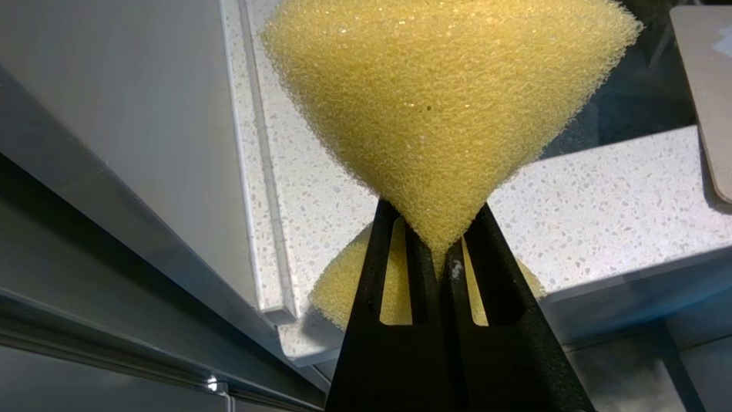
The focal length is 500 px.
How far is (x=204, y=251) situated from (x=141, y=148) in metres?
0.06

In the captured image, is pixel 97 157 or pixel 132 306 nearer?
pixel 97 157

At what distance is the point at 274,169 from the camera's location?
14.98 inches

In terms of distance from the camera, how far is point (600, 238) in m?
0.35

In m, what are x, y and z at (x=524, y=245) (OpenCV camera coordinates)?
(0.111, 0.028, 0.347)

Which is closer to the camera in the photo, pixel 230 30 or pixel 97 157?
pixel 97 157

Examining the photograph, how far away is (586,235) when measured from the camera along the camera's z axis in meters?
0.35

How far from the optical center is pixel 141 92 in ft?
0.59

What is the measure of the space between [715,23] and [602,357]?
2.938 ft

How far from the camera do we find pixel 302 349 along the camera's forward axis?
0.33 meters

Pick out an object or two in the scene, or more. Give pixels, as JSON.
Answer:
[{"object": "yellow sponge", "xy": [444, 85]}]

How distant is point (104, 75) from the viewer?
0.494ft

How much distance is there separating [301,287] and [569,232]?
19.1cm

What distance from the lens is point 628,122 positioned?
645 millimetres

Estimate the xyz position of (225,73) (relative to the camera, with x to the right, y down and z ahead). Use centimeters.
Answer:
(-9.8, -9.2, 34.9)

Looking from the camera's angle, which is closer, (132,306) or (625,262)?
(132,306)

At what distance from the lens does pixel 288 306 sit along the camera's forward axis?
0.31 meters

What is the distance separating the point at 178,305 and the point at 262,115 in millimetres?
149
